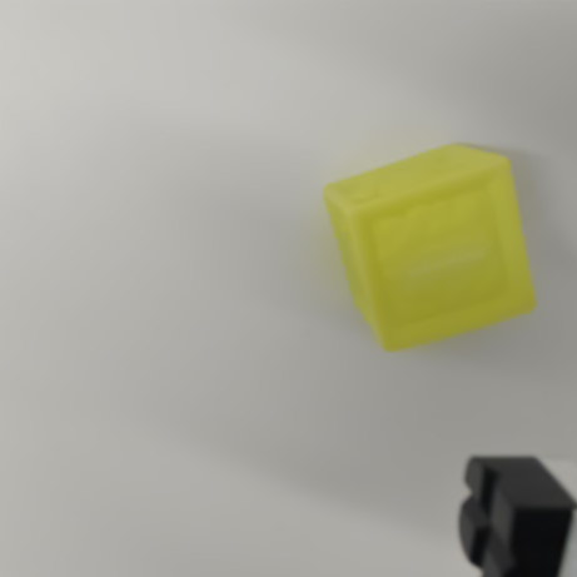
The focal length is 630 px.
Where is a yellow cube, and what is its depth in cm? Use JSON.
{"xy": [428, 224], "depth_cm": 21.4}
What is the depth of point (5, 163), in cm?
26.0
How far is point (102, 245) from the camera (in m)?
0.270
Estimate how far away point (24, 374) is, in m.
0.288
